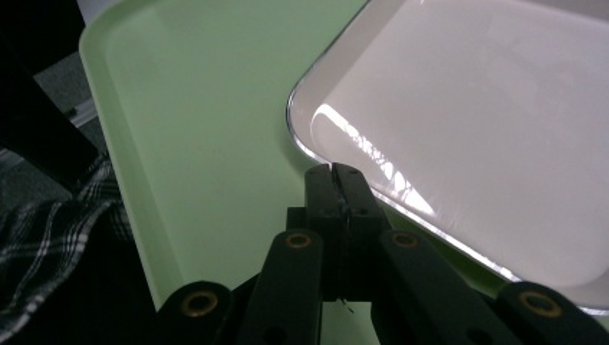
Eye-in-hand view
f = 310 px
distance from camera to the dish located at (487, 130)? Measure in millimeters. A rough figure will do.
147
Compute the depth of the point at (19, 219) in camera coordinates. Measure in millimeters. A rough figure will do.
217
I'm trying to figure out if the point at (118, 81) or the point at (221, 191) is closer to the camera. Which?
point at (221, 191)
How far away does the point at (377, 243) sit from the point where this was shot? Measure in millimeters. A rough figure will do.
73
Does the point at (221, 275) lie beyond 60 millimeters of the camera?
yes
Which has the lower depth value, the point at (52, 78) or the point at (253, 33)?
point at (253, 33)
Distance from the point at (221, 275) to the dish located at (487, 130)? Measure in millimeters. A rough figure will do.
142
